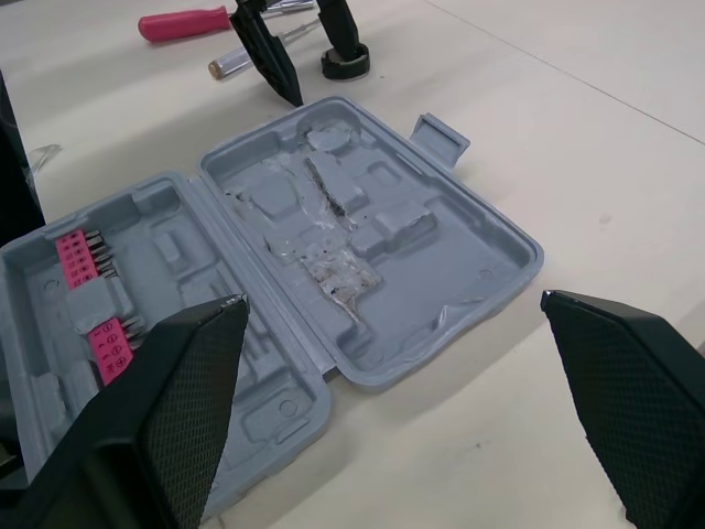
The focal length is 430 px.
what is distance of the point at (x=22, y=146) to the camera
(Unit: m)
0.365 meters.

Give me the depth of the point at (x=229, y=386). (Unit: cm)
9.0 centimeters.

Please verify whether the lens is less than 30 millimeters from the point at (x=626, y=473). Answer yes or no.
No.

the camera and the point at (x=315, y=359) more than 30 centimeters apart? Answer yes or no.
No.

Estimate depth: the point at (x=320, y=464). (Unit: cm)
18.7 centimeters.

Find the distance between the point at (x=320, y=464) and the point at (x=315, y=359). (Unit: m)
0.044 meters.

